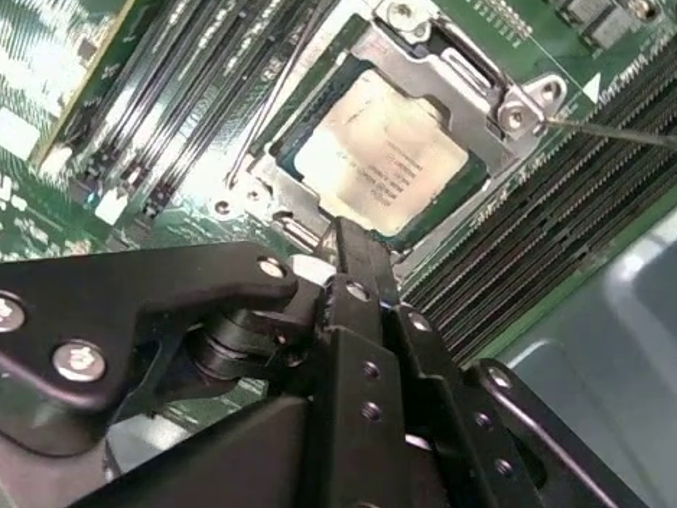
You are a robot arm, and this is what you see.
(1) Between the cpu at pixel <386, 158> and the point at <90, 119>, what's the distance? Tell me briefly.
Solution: Looks like 9.1 centimetres.
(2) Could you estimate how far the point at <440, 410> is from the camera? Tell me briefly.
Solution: Looks like 9.9 centimetres.
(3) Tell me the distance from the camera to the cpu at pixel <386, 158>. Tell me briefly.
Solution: Around 18.0 centimetres.
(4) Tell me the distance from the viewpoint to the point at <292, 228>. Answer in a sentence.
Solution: Its depth is about 19.3 centimetres.
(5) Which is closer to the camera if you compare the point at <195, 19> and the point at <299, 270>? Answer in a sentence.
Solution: The point at <299, 270> sits closer.
